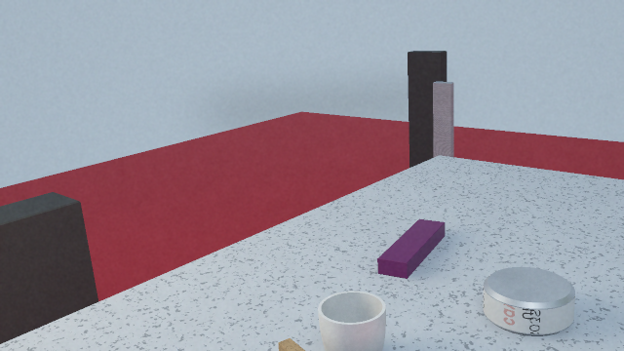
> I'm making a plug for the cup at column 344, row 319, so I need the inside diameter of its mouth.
55 millimetres
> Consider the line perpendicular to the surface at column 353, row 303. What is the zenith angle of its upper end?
88°
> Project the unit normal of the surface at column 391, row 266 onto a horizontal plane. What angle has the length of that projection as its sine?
89°
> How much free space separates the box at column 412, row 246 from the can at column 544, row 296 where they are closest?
99 millimetres
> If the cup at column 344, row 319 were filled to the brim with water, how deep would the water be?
49 millimetres
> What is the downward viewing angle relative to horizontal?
16°
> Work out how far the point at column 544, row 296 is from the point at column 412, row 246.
196 millimetres
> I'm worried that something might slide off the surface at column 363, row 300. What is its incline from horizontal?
89°
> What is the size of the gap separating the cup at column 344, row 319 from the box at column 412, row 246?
138 millimetres
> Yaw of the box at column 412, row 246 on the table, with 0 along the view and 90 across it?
31°
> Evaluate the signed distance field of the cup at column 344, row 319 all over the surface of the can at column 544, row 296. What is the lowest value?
113 millimetres
